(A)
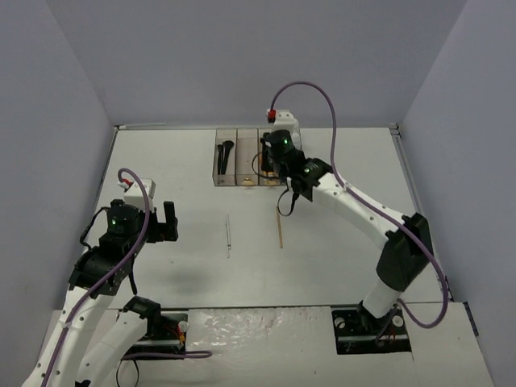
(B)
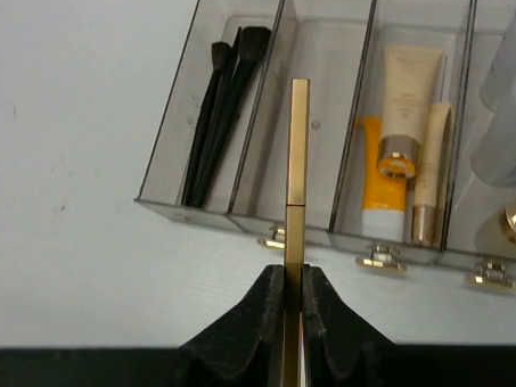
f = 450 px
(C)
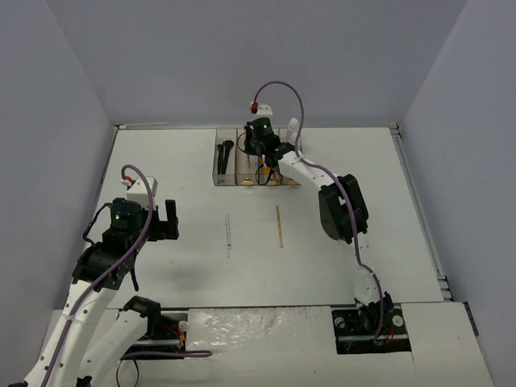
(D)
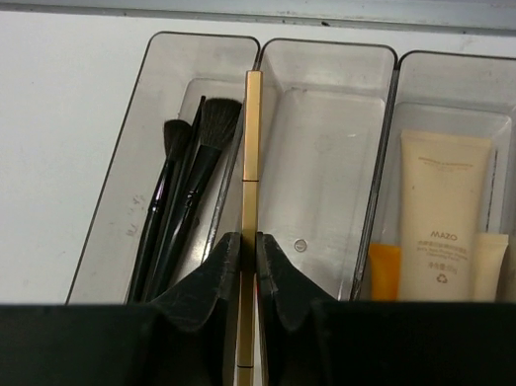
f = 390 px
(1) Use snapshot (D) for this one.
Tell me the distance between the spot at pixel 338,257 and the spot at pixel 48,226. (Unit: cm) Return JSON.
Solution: {"estimate_cm": 22.9}
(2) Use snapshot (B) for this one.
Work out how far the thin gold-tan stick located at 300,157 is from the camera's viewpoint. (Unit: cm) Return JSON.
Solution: {"estimate_cm": 14.2}
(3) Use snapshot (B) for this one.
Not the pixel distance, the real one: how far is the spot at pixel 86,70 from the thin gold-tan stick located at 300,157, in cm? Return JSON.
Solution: {"estimate_cm": 42.6}
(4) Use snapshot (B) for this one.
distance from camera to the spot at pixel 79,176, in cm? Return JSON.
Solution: {"estimate_cm": 46.1}
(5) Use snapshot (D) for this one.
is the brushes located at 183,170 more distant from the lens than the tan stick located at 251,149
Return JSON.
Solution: {"estimate": true}
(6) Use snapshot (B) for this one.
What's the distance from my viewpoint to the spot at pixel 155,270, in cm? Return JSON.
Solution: {"estimate_cm": 41.1}
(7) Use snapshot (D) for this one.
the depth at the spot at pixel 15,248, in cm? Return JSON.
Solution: {"estimate_cm": 31.3}
